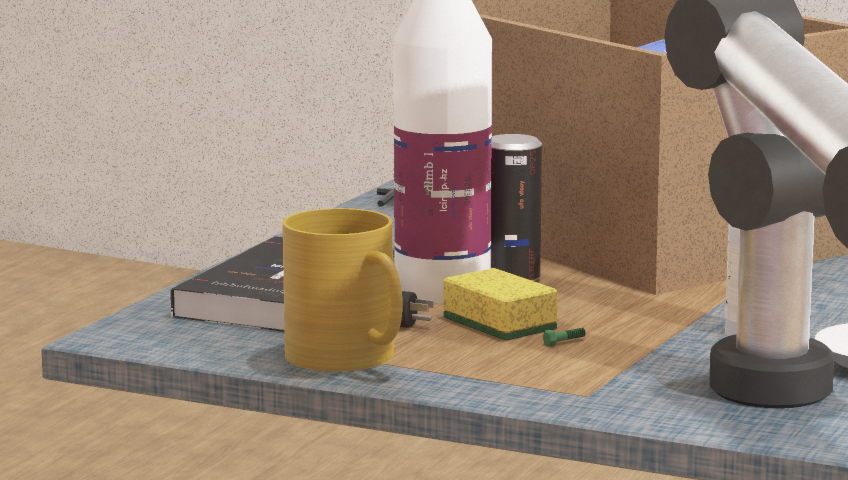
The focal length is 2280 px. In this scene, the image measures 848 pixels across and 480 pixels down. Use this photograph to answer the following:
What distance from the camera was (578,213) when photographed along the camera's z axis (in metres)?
2.152

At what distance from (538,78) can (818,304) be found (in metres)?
0.347

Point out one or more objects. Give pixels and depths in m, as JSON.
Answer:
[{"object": "sponge", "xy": [500, 303], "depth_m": 1.938}, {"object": "bolt", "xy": [562, 336], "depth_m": 1.928}]

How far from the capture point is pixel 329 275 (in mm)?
1840

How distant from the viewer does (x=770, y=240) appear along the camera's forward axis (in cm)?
175.4

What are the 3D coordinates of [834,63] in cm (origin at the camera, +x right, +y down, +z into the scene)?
(38.7, -16.6, 214.9)

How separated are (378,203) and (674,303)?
45.9cm

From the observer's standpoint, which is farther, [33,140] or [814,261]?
[33,140]

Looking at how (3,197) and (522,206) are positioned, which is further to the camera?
(3,197)

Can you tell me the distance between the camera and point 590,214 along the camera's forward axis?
2.138 meters

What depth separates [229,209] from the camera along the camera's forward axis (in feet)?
16.983

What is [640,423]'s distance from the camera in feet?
5.696

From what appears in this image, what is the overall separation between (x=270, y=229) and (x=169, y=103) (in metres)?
0.375

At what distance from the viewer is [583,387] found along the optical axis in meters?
1.819

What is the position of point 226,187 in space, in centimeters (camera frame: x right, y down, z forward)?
(-44.7, -11.9, 516.7)

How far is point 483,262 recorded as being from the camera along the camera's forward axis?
2.064 meters

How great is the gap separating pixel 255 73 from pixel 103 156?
488mm
